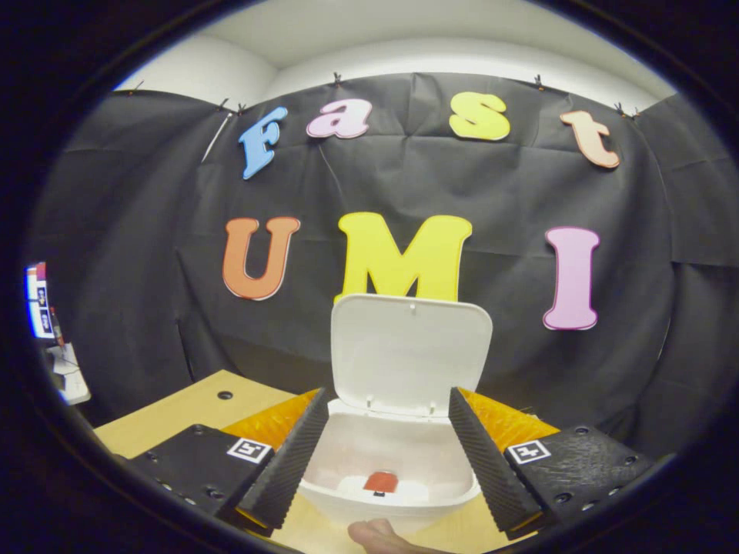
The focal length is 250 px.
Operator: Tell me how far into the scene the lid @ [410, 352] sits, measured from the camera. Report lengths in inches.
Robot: 11.0
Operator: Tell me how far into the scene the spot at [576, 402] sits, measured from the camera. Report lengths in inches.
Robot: 18.0
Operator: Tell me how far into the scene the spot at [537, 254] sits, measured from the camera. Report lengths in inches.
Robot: 20.1
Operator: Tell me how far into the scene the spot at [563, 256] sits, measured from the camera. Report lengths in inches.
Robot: 18.7
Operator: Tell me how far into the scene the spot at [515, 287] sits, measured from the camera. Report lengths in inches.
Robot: 20.9
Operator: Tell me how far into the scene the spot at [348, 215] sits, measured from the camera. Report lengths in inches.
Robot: 26.1
